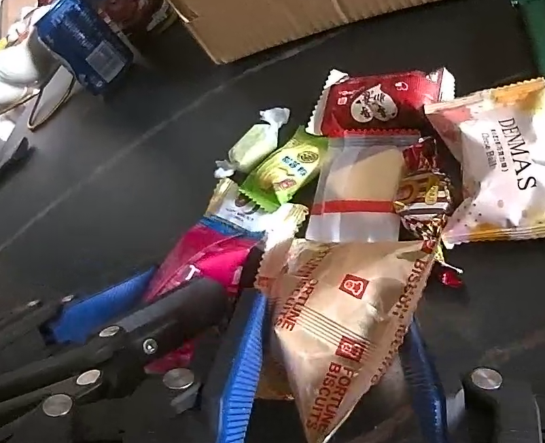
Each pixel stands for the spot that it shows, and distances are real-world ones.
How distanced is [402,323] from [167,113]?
0.829 ft

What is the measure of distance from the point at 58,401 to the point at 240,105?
0.210 metres

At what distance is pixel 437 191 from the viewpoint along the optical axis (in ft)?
0.433

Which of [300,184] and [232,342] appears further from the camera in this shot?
[300,184]

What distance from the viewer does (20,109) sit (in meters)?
1.834

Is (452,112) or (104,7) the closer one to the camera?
(452,112)

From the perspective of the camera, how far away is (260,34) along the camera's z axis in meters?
0.250

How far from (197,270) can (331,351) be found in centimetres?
7.1

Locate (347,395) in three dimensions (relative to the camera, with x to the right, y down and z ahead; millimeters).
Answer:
(17, 43, 96)

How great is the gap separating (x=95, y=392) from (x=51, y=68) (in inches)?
18.74

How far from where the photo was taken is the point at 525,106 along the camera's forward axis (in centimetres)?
12.7

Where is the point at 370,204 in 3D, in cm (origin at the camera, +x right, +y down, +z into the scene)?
(3.7, -0.6, 15.5)

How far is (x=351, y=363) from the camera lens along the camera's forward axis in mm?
101

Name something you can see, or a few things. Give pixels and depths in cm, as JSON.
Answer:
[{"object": "red packet", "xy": [373, 107], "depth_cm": 17.0}, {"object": "green sachet", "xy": [288, 171], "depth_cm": 18.3}, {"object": "pink packet", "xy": [203, 256], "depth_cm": 16.6}]

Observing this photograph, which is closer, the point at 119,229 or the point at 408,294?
the point at 408,294

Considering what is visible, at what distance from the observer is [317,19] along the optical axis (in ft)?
0.756

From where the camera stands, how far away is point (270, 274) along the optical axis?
0.542ft

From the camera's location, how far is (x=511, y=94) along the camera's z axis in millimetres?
135
